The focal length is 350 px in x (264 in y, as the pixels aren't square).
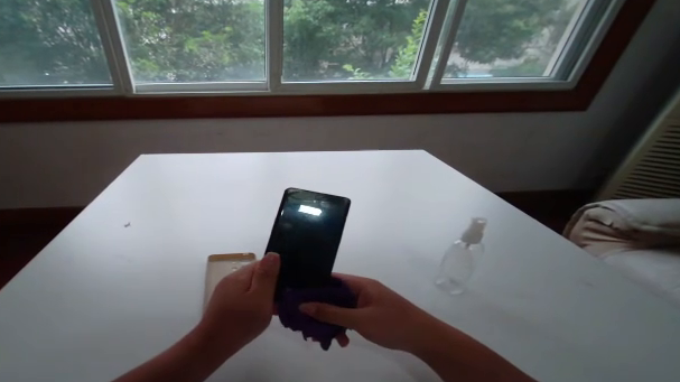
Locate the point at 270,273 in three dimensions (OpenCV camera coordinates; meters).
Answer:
(-0.069, 0.109, 0.333)

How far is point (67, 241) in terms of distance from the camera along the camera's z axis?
0.524 m

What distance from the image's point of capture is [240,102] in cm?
185.2

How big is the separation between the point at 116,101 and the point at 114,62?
9.15 inches

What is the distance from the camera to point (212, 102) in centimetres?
181.5

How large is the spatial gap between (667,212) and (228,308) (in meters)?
1.645

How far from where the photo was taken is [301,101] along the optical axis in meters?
1.975

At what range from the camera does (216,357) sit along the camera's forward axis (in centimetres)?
27.6

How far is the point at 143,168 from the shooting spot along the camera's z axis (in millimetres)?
954

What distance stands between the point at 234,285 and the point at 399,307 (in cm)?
15.9

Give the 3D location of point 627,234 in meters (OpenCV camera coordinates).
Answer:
(1.016, 0.226, 1.522)

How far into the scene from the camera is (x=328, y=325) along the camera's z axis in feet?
1.077

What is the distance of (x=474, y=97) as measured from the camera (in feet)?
7.205

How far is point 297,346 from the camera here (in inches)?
14.86

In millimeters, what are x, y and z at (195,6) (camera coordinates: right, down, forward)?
(-2764, -4603, 6785)
